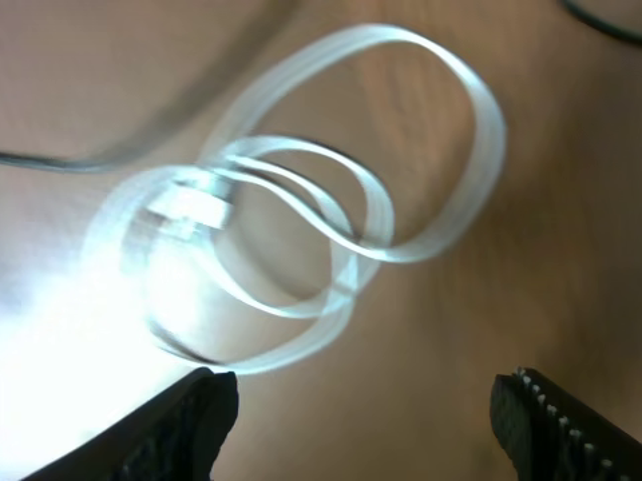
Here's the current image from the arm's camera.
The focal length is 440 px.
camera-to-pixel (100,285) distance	8.6 inches
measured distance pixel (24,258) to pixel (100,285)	1.4 inches
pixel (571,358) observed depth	8.5 inches
